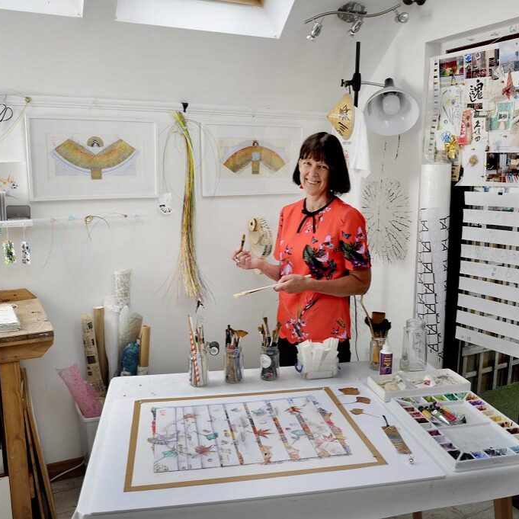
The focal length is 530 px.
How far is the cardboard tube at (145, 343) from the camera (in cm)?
283.8
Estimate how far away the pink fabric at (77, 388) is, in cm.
277.3
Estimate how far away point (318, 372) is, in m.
1.950
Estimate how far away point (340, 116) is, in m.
2.906
